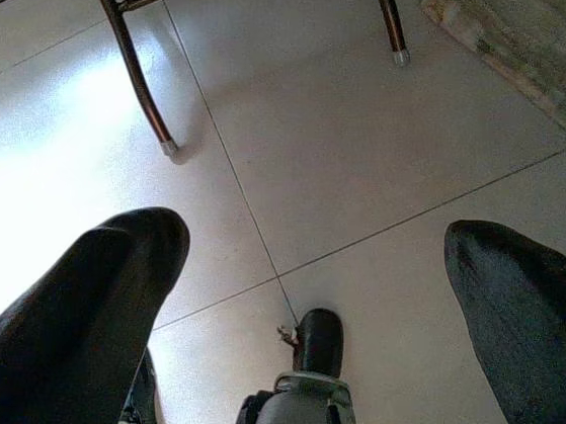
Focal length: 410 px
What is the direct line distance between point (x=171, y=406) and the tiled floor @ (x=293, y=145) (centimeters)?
About 45.2 centimeters.
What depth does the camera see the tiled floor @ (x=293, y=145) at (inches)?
26.1 inches from the camera.
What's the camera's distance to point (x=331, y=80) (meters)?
0.667 meters or so.
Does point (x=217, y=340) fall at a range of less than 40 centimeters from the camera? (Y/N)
N.
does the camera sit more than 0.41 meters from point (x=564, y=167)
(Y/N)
Y.
